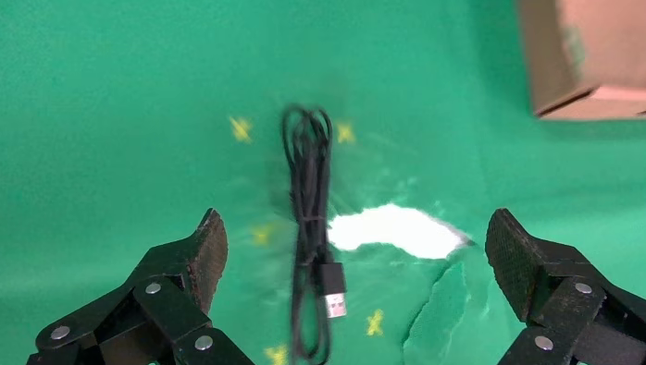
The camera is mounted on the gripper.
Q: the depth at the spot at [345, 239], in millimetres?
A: Its depth is about 256 mm.
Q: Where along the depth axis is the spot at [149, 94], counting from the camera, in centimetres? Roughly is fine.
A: It's 25 cm away.
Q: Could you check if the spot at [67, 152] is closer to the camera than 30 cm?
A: Yes.
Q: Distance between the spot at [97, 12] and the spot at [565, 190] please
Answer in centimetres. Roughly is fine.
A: It's about 34 cm.
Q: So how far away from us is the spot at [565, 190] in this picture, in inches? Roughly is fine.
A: Roughly 12 in.
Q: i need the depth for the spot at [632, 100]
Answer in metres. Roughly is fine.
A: Depth: 0.27 m.
